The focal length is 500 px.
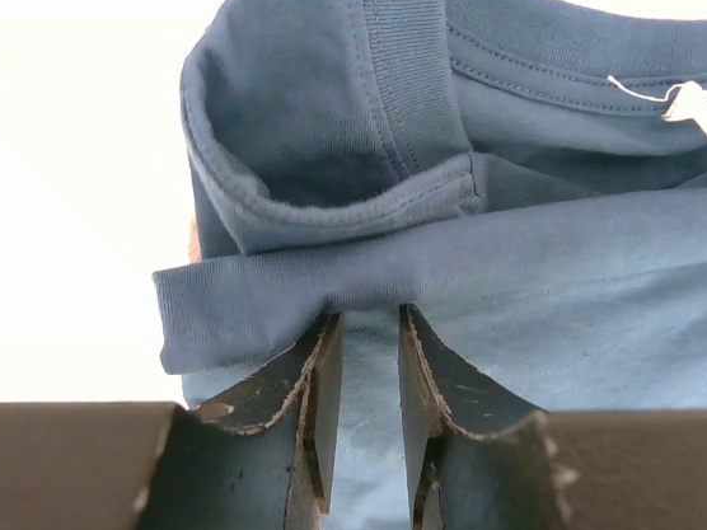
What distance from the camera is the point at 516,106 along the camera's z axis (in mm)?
130

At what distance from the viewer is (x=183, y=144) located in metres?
0.134

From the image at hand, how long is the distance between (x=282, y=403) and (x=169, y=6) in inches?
3.91

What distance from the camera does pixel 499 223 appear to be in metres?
0.119

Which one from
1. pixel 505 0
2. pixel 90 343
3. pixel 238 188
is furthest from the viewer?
pixel 90 343

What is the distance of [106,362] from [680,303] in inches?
7.39

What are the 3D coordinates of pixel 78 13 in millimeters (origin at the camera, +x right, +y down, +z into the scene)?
(-65, -59, 118)

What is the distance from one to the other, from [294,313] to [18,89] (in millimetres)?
88

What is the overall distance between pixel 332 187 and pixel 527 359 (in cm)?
8.5

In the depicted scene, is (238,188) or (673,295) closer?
(238,188)

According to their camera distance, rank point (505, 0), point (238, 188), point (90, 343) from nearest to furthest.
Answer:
point (238, 188), point (505, 0), point (90, 343)

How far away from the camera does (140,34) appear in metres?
0.122

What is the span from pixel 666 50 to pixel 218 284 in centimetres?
13.4

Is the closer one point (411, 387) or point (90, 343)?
point (411, 387)

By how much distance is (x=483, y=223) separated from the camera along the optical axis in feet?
0.388

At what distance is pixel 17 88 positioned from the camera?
0.123 meters

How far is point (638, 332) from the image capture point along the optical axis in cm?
16.3

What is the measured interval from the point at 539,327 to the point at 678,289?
0.163 ft

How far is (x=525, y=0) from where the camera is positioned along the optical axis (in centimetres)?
12.4

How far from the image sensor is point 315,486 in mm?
104

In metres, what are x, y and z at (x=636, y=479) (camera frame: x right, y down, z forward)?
(0.017, 0.013, 0.030)

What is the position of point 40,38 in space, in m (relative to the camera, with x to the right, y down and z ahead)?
(-0.074, -0.054, 0.119)

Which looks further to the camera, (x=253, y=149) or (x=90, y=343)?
(x=90, y=343)
